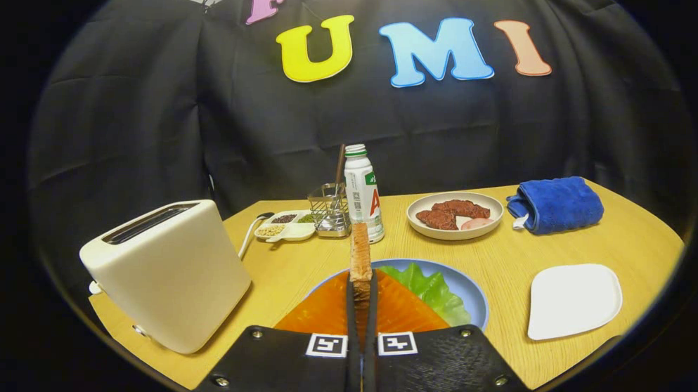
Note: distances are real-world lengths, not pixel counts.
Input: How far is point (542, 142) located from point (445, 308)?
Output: Approx. 74.9 cm
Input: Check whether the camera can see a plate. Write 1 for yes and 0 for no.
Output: 1
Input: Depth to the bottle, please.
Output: Approx. 40.8 cm
